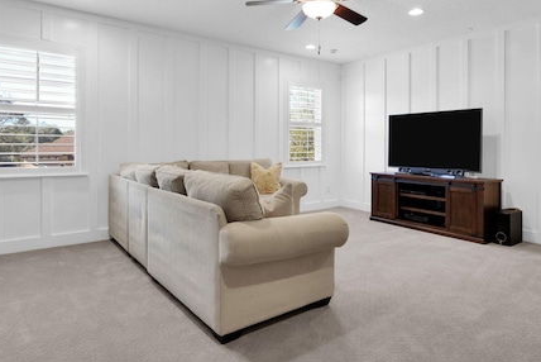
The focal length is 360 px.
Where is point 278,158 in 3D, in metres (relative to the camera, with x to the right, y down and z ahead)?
(0.16, -0.40, 6.25)

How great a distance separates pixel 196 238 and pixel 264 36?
12.2ft

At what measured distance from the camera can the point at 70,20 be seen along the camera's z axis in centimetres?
430

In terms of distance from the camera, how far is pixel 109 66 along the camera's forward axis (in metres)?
4.61

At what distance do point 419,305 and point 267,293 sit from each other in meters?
1.19

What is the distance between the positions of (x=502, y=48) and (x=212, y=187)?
175 inches

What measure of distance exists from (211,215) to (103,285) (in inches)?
63.4

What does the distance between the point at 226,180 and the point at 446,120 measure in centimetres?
384

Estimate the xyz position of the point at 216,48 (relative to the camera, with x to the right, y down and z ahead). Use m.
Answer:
(-0.81, -2.02, 5.44)

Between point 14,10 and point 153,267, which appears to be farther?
point 14,10

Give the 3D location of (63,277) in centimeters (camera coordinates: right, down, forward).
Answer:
(-182, 84, 342)

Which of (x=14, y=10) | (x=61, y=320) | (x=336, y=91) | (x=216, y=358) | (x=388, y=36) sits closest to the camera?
(x=216, y=358)

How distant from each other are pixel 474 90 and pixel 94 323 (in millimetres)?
5177

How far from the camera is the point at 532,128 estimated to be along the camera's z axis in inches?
172

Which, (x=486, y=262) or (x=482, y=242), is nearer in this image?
(x=486, y=262)

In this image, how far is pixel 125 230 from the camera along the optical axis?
4020 millimetres

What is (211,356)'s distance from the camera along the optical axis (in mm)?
2141

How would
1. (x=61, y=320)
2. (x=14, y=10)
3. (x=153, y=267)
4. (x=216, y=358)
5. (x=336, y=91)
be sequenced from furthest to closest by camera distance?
(x=336, y=91)
(x=14, y=10)
(x=153, y=267)
(x=61, y=320)
(x=216, y=358)

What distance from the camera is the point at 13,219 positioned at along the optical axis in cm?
419

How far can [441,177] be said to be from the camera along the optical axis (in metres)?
4.80

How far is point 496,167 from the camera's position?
4.77m

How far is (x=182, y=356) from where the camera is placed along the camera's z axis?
7.05 feet

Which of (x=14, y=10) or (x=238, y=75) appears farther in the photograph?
(x=238, y=75)
